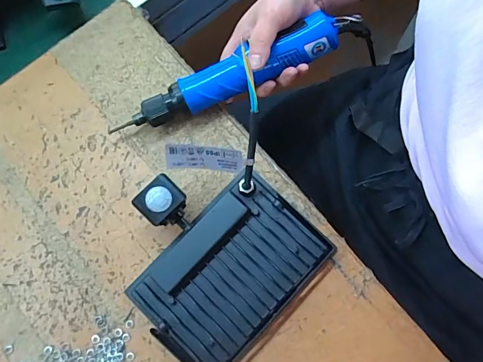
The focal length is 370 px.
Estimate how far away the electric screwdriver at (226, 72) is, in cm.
41.1
